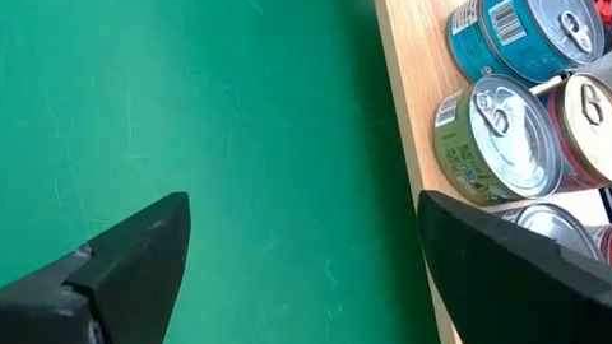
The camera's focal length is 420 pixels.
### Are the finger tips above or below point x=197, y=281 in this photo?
above

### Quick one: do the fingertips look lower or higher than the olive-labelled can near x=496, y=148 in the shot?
lower

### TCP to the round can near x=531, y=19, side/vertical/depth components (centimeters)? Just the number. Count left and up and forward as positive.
(-16.3, +3.5, +18.1)

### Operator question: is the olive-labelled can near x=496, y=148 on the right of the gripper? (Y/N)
Y

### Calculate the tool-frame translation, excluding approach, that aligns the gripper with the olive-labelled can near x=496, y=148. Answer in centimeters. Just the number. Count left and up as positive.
(-13.7, -4.0)

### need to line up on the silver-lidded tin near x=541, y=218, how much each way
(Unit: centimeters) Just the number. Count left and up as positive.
(-16.1, -7.8)

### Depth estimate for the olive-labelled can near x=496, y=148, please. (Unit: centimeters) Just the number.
25.9

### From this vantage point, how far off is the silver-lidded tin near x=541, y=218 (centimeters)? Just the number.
25.3

